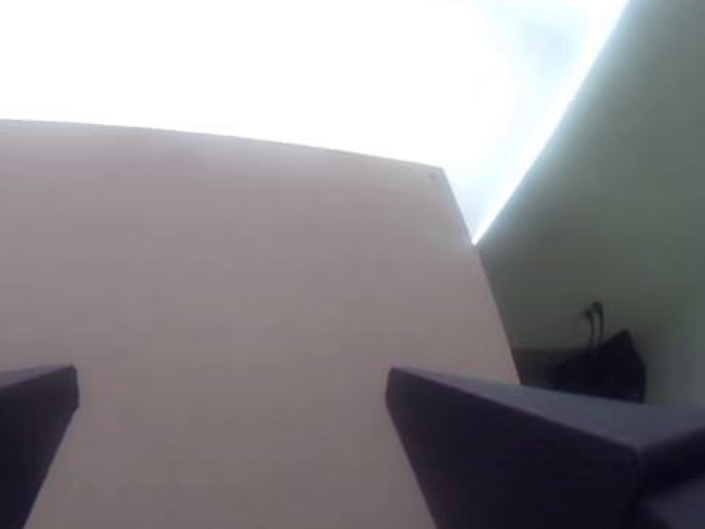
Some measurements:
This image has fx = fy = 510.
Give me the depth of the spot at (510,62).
about 71.8 centimeters
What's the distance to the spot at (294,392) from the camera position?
about 36.3 centimeters
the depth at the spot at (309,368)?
about 37.9 centimeters
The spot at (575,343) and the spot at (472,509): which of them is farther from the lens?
the spot at (575,343)
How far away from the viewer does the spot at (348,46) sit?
about 66.8 centimeters
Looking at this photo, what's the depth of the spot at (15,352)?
about 29.9 centimeters
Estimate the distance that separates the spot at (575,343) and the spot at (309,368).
about 139.6 centimeters
